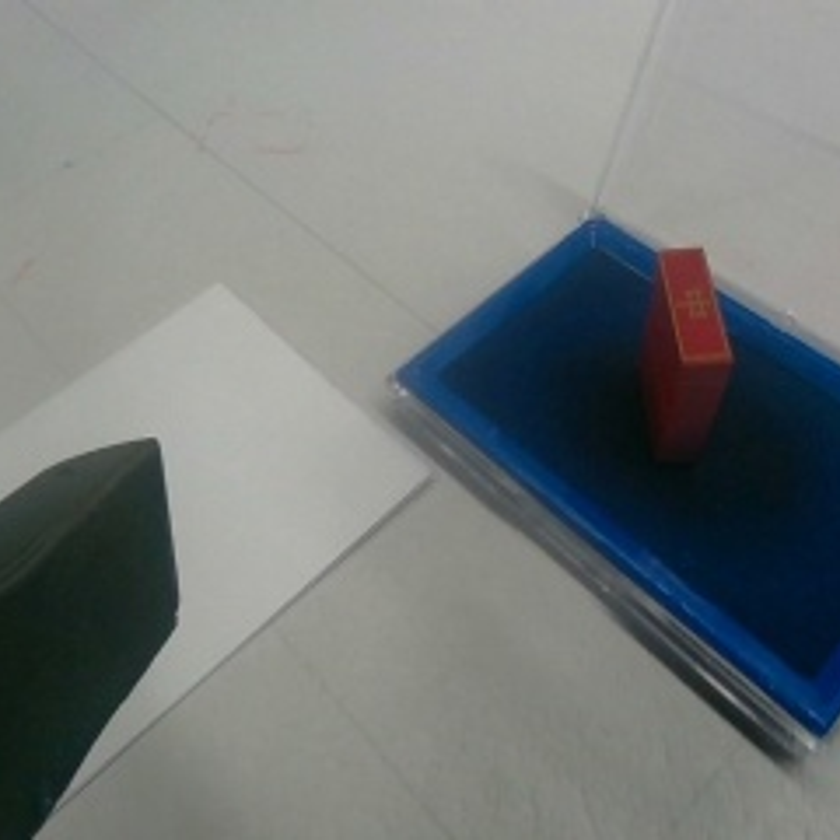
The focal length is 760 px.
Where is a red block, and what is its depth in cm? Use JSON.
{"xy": [687, 348], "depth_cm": 15.2}
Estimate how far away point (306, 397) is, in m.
0.224
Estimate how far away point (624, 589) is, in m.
0.178
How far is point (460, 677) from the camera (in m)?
0.178
